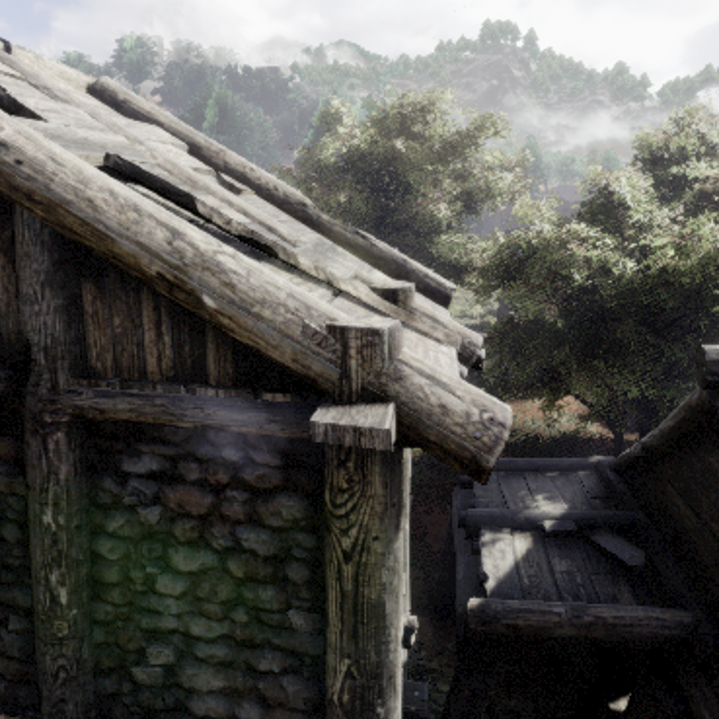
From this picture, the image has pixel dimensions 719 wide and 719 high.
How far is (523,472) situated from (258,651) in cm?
752

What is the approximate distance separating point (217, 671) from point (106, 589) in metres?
1.07

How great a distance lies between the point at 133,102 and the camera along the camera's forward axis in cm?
853

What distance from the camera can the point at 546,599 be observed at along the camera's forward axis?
7.66 meters

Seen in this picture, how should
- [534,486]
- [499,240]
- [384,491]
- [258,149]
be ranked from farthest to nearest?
[258,149] > [499,240] > [534,486] > [384,491]

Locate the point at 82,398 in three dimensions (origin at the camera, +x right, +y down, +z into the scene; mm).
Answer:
(-2065, 290, 4458)

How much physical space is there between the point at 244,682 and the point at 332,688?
0.74m

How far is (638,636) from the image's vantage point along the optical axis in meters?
7.02

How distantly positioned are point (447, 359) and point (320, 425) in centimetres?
220

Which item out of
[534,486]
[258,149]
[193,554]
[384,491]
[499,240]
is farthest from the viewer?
[258,149]

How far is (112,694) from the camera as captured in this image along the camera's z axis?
4.96 m

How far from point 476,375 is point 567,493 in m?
12.5

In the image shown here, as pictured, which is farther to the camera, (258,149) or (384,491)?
(258,149)

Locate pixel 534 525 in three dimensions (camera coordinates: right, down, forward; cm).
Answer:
(244, 234, 927)

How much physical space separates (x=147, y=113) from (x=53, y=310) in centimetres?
527

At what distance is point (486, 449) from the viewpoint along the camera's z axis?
163 inches

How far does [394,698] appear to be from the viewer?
15.1 feet

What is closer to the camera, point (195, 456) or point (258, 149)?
point (195, 456)

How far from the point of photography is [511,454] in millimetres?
17564

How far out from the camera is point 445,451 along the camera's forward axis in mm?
4185

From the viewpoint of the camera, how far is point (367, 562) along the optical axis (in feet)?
14.2

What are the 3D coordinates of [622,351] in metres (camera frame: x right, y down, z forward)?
(5.03, -0.17, 12.70)

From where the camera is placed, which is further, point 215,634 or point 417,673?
point 417,673
